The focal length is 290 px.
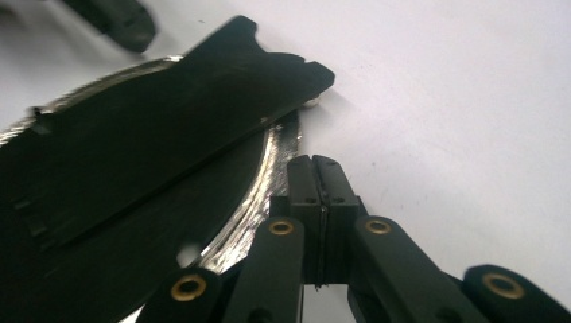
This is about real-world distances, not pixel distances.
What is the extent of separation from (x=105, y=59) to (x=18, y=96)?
1.89 inches

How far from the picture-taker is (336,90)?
0.512 feet

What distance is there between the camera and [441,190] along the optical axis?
0.12m

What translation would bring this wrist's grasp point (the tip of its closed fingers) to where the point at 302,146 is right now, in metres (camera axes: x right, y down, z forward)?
(-0.001, -0.013, 0.015)

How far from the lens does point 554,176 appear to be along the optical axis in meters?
0.13

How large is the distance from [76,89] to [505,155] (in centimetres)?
21.2

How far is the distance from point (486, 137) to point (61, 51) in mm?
243

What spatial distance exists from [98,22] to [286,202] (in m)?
0.14

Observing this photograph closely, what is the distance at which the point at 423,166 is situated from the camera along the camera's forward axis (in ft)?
0.43

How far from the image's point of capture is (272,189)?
9.9 centimetres

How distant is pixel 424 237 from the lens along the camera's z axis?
11.4cm

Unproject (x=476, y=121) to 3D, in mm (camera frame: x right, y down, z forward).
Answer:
(95, -20, 144)

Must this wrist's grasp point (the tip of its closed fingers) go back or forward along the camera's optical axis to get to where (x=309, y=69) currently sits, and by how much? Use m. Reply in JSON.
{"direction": "forward", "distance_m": 0.026}

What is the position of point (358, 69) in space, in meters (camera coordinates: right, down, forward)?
(0.042, -0.052, 0.165)

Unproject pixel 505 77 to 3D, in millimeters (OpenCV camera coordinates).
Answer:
(122, -46, 160)

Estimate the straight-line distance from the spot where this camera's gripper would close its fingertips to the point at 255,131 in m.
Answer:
0.03

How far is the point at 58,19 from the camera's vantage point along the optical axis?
7.68 inches

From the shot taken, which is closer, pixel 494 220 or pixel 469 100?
pixel 494 220

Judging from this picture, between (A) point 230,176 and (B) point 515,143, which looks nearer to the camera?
(A) point 230,176

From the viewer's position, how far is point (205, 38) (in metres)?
0.18

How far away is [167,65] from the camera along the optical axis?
15.5 cm

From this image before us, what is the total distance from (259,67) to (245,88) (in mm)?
15

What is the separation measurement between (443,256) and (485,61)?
12.3 centimetres

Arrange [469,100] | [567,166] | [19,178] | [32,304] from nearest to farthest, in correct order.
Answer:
1. [32,304]
2. [19,178]
3. [567,166]
4. [469,100]

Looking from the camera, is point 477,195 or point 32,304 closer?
point 32,304

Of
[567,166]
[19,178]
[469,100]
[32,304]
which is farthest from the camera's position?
[469,100]

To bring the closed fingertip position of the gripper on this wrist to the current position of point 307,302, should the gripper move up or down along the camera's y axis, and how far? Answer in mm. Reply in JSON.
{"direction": "down", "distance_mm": 41}
